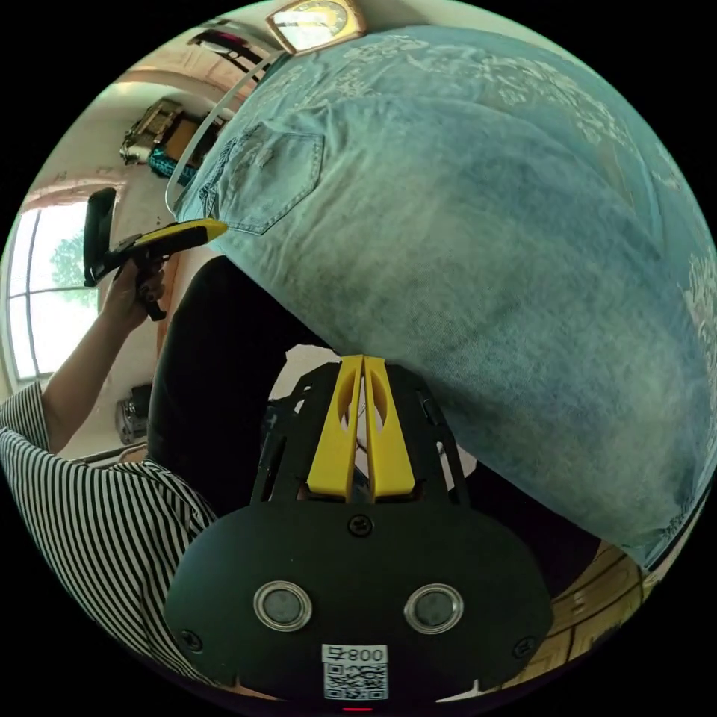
> What's the distance from my viewpoint to the spot at pixel (226, 258), in millimeters?
about 316 mm
> The spot at pixel (185, 452) vs the spot at pixel (482, 376): is the first one nearer the camera?
no
> From the camera's viewpoint, is the spot at pixel (478, 199) closer in than the spot at pixel (311, 407)?
no
